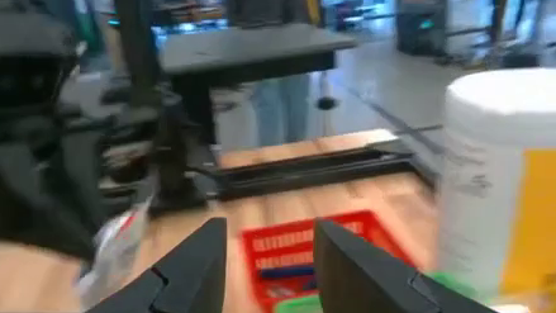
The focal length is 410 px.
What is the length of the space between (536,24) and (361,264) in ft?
16.268

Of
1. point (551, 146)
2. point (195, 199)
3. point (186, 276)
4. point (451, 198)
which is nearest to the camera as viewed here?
point (186, 276)

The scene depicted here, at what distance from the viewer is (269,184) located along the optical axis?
2.071 ft

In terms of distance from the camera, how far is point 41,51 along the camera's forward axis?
21.4cm

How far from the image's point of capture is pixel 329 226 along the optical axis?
10.1 cm

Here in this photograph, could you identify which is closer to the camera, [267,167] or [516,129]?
[516,129]

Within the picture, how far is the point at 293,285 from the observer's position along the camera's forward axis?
435 millimetres

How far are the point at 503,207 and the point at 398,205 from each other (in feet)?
0.867

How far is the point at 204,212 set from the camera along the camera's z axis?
0.593 meters

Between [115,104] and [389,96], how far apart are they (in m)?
3.044

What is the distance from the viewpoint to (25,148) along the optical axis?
0.690ft

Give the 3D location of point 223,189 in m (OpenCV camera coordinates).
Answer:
(-0.084, 0.050, 0.616)

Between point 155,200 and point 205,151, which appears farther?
point 205,151

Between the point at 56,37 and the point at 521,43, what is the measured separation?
15.862 feet

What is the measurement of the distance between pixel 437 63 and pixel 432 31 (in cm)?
43.4

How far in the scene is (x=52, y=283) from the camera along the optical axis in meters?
0.469

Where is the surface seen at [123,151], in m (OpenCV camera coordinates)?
(-0.112, -0.004, 0.287)

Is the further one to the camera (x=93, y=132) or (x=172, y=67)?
(x=172, y=67)

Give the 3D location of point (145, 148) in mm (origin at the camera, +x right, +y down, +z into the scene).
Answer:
(-101, -6, 302)

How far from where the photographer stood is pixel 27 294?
45.3 cm

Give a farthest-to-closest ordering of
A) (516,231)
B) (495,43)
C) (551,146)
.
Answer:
1. (495,43)
2. (516,231)
3. (551,146)

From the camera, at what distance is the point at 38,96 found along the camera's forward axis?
0.766 feet

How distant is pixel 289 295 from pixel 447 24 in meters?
4.694
